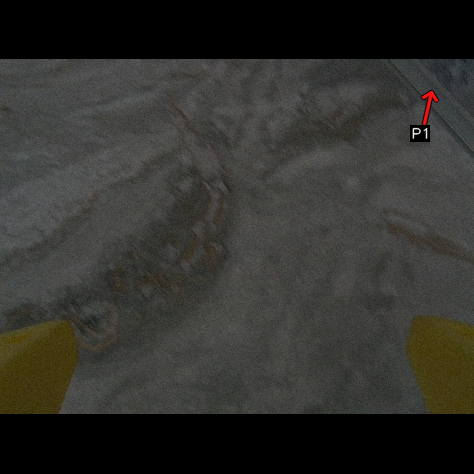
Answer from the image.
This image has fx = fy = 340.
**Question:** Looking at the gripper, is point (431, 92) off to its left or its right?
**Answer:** Right

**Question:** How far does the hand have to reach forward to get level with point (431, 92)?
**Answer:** 17.8 centimetres

